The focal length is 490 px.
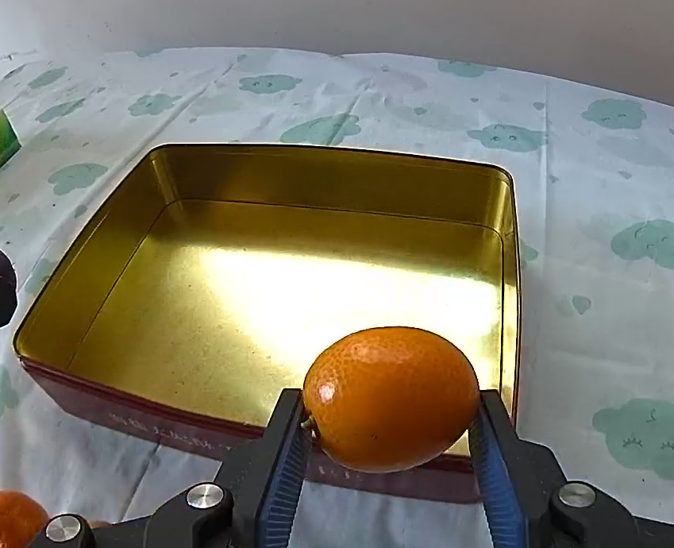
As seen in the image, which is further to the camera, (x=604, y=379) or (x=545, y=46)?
(x=545, y=46)

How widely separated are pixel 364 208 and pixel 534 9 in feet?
1.29

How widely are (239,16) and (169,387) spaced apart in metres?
0.60

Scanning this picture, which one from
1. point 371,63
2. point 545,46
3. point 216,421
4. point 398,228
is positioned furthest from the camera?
point 545,46

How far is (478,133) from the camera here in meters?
0.38

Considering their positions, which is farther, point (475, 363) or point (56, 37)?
point (56, 37)

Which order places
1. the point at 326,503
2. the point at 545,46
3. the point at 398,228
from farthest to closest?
the point at 545,46 > the point at 398,228 > the point at 326,503

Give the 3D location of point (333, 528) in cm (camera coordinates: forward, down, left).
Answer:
(18.7, 10.7, 0.4)

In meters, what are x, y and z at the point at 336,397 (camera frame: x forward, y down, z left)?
(0.103, 0.026, 0.000)

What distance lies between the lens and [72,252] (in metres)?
0.25

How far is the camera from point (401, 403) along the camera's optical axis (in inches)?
3.91

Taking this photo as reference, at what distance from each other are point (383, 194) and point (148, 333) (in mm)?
163

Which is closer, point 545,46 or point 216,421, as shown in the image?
point 216,421

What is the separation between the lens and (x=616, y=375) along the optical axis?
0.22 metres

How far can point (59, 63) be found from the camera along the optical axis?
24.74 inches

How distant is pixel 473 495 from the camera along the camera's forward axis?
0.18m

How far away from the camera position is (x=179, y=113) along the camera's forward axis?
44.6 cm

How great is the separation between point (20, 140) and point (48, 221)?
0.688ft

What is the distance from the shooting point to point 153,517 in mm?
68

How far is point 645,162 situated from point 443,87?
0.652ft

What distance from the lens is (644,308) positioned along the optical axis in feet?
0.80

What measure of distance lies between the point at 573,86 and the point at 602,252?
0.24 m

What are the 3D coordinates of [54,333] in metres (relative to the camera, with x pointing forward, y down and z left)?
(0.238, 0.032, 0.158)
